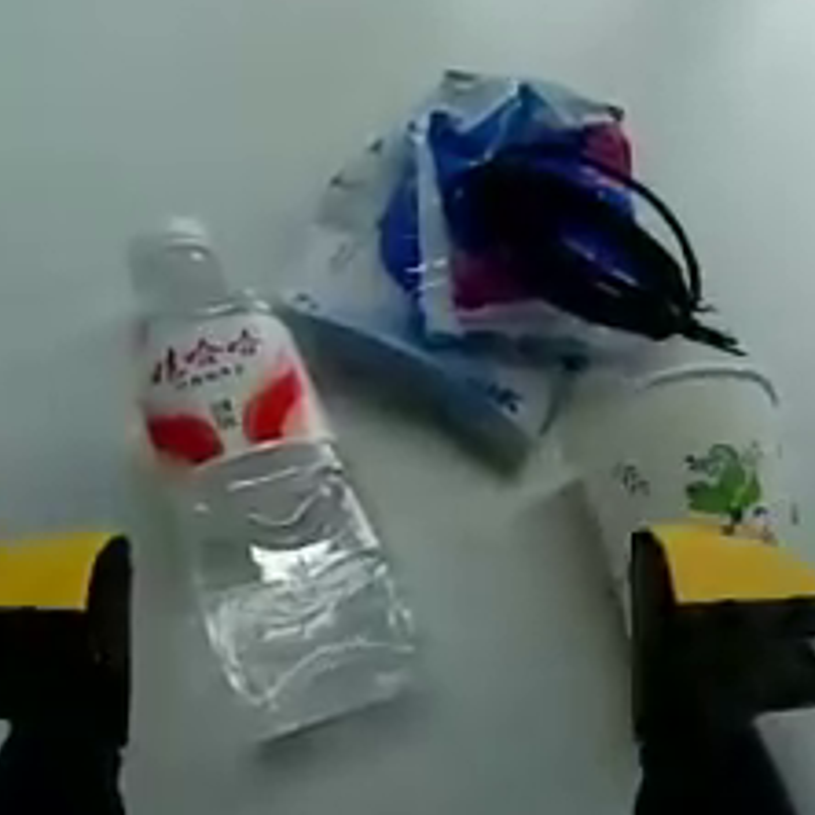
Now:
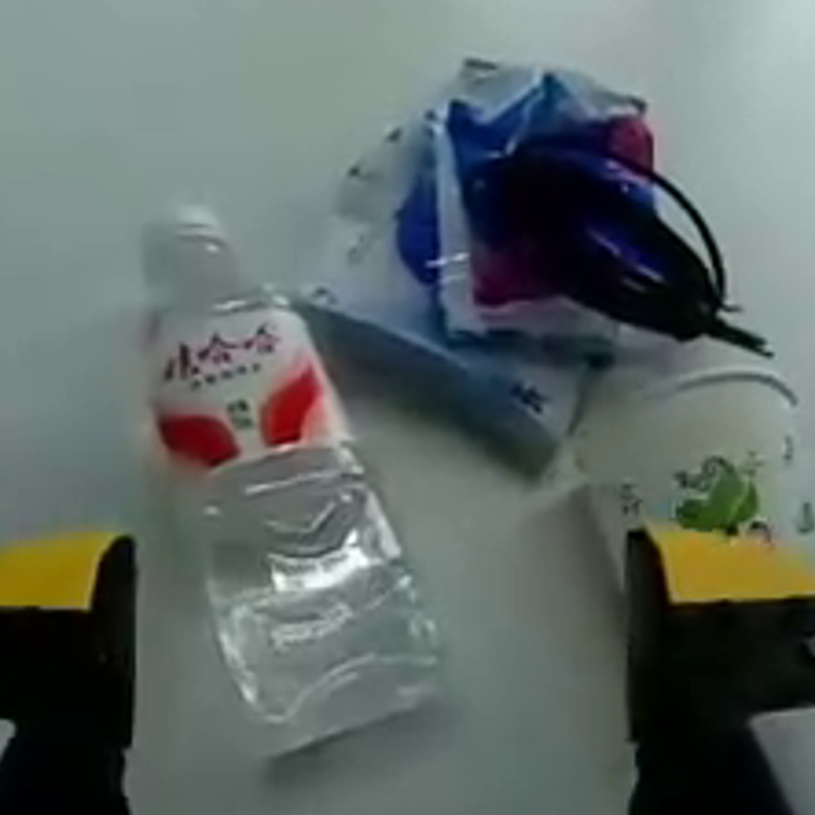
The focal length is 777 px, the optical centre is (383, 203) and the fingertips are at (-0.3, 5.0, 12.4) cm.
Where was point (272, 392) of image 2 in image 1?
[255, 392]
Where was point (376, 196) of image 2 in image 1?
[358, 205]
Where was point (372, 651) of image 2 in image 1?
[352, 640]
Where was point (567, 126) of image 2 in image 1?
[543, 135]
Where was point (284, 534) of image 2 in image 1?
[265, 526]
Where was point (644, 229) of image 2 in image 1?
[619, 234]
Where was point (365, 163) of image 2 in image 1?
[347, 173]
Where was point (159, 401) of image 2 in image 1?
[148, 404]
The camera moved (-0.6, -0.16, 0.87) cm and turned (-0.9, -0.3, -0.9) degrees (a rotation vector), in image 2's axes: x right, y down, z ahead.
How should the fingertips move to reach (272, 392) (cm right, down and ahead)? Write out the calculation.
Match in image 1: (255, 392)
Lens distortion: too large to triangulate
Depth by eye ≈ 19.5 cm
Right of the camera ≈ -2.9 cm
Down from the camera ≈ 4.9 cm
Offset = (right, down, depth) - fingertips = (-2.9, 4.9, 19.5) - (-0.3, 5.0, 12.4) = (-2.6, -0.1, 7.1) cm
Between the fingers? no
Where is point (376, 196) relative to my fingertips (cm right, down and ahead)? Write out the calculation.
Match in image 1: (358, 205)
Lens distortion: small
Corrected for the turn = (358, 205) rotated by (0.9, 0.3, 0.9) degrees = (362, 192)
Disparity in x = 362 - 376 = -14 px
Pixels from centre = 362 - 383 = -21 px
Depth = (focal length · move right - pixels from centre · move ahead) / disparity = (777 · (-0.6) - (-21) · 0.87) / (-14) = (-466.2 - (-18.27)) / (-14) = -447.93 / (-14) = 32.0 cm
Right of the camera = (x - centre x) · depth / focal length = (376 - 383) · 32.0 / 777 = -0.3 cm
Down from the camera = (y - centre y) · depth / focal length = (196 - 203) · 32.0 / 777 = -0.3 cm
Offset = (right, down, depth) - fingertips = (-0.3, -0.3, 32.0) - (-0.3, 5.0, 12.4) = (0.0, -5.3, 19.6) cm
Between the fingers? no
